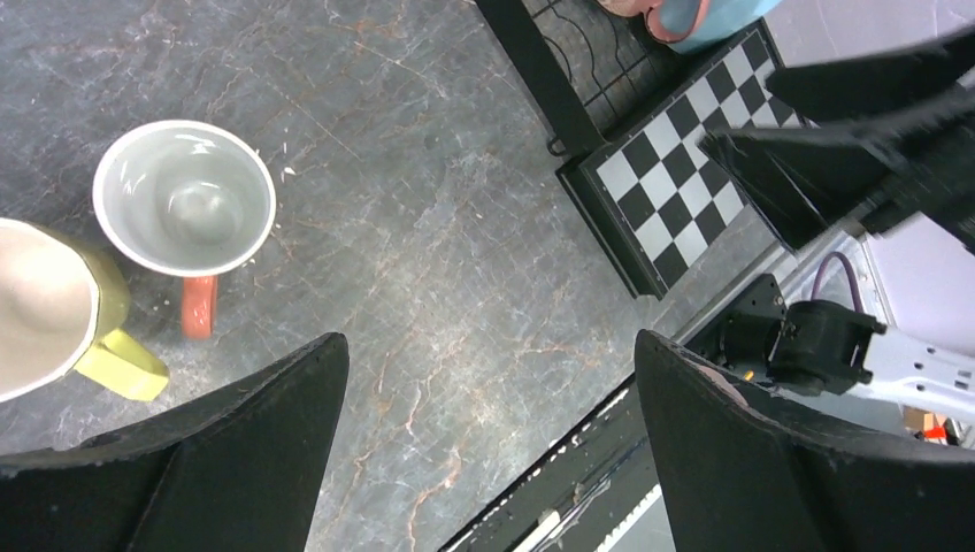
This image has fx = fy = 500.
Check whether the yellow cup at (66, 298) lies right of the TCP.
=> No
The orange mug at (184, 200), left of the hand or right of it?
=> Left
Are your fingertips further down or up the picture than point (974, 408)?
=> Up
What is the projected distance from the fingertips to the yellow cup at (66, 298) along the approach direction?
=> 10.8 centimeters
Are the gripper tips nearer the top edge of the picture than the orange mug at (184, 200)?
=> No
